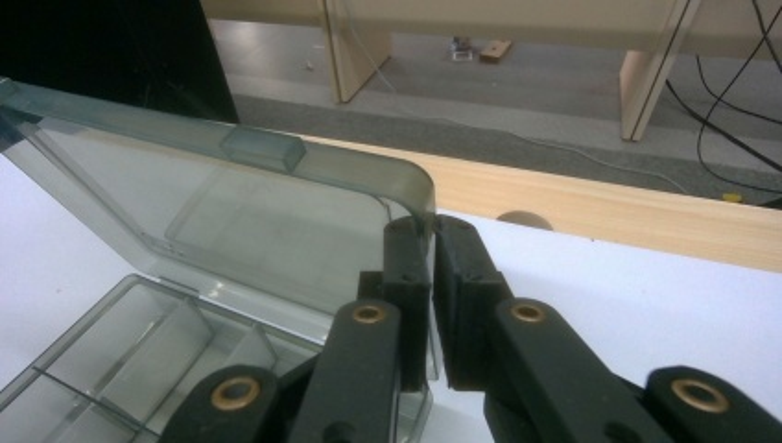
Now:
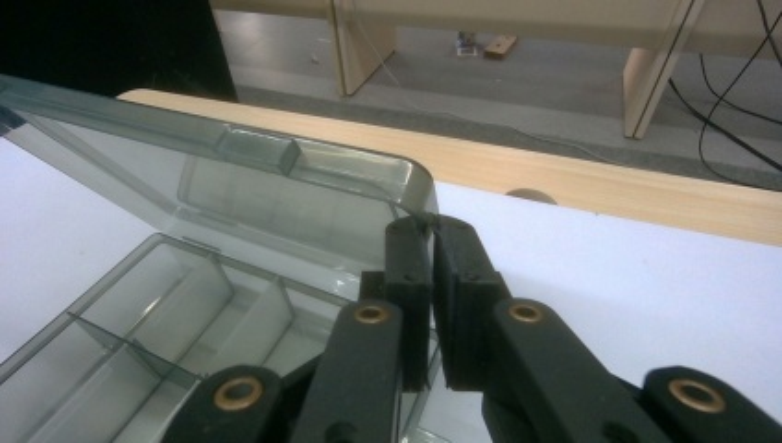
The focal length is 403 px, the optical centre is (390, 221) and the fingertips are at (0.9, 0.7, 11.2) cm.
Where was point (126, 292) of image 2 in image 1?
[97, 341]
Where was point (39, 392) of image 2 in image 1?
out of view
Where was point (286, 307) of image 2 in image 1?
[268, 349]
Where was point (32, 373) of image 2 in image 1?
out of view
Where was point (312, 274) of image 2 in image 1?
[294, 321]
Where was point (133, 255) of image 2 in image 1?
[108, 297]
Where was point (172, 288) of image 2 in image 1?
[146, 336]
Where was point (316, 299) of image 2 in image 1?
[298, 347]
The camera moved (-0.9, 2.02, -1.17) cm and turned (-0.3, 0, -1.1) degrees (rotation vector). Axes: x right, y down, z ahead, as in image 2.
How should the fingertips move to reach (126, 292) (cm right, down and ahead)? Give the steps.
Same point in image 1: (97, 341)
Lens distortion: small
Without the rotation = (97, 341) rotated by (0.3, 0, 1.1) degrees = (95, 333)
Parallax in y = 333 - 292 = 41 px
Pixels from centre = 333 - 221 = 112 px
Depth = (focal length * move down - pixels from centre * move ahead) / parallax = (403 * 2.02 - 112 * (-1.17)) / 41 = (814.06 - (-131.04)) / 41 = 945.1 / 41 = 23.1 cm
Right of the camera ~ -15.4 cm
Down from the camera ~ 4.1 cm
From the fingertips = (right, down, depth) - fingertips = (-15.4, 4.1, 23.1) - (0.9, 0.7, 11.2) = (-16.3, 3.4, 11.9) cm
Would the fingertips close on that exact spot? no
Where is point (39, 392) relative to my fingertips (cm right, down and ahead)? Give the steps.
Same point in image 1: out of view, so can't triangulate
Depth by eye ~ 20.5 cm
Right of the camera ~ -18.0 cm
Down from the camera ~ 8.8 cm
From the fingertips = (right, down, depth) - fingertips = (-18.0, 8.8, 20.5) - (0.9, 0.7, 11.2) = (-18.9, 8.1, 9.3) cm
Would the fingertips close on that exact spot? no
